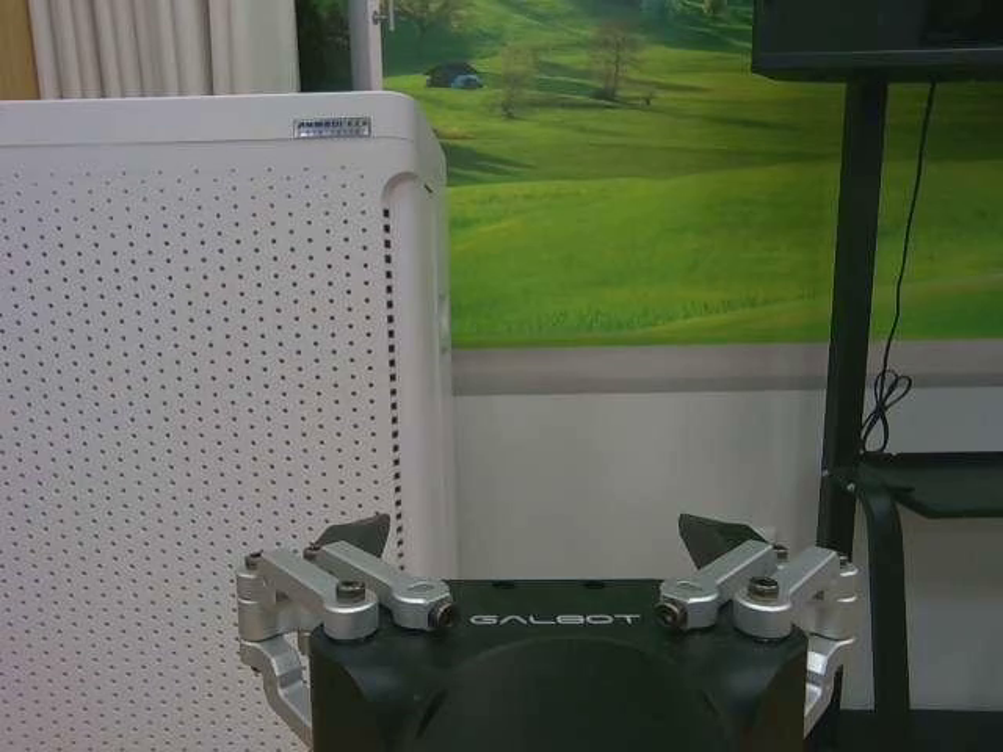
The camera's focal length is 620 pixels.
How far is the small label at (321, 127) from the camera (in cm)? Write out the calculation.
Real size ≈ 6.8 cm
Endpoints: (295, 128), (370, 126)
Size in pixels = √((370 - 295)² + (128 - 126)²) = 75 px
Depth = focal length · real size / size in pixels = 620 · 6.8 / 75 = 56.2 cm
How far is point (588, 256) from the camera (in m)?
1.062
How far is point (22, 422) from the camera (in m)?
0.600
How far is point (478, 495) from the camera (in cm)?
114.2
